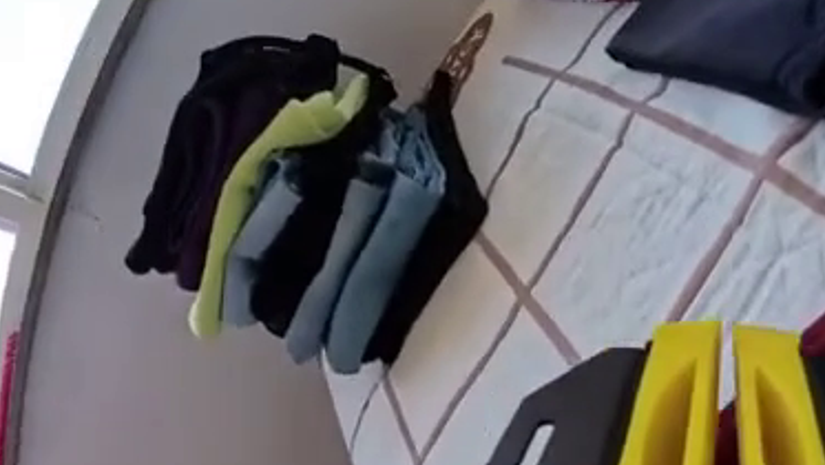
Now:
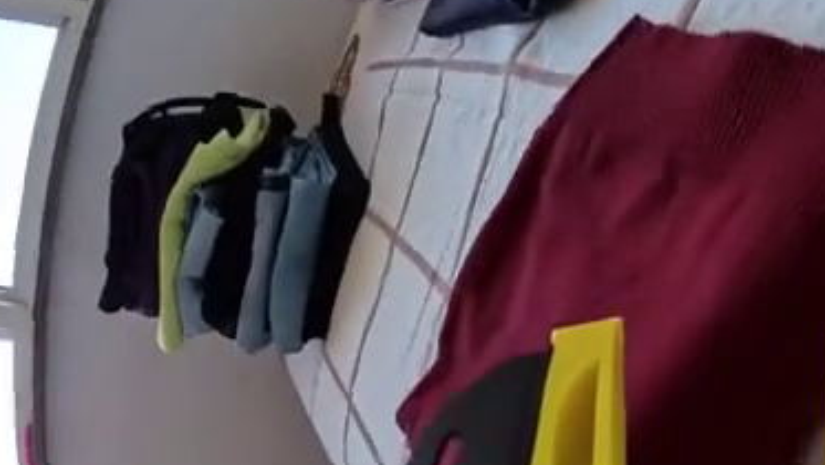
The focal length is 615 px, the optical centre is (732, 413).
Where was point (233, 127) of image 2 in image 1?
[333, 88]
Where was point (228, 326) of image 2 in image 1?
[278, 323]
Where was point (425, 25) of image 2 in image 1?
[615, 48]
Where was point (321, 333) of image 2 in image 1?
[387, 356]
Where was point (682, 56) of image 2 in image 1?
out of view
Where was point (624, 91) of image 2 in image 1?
out of view
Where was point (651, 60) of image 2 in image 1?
out of view
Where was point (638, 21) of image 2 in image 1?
out of view
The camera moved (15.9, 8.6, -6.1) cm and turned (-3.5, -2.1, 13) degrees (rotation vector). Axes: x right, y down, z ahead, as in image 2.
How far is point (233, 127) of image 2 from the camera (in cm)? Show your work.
In image 1: (333, 88)
Lens distortion: too large to triangulate
Depth by eye ≈ 58.2 cm
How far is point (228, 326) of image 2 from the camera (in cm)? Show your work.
In image 1: (278, 323)
Lens distortion: too large to triangulate
Depth by eye ≈ 60.1 cm
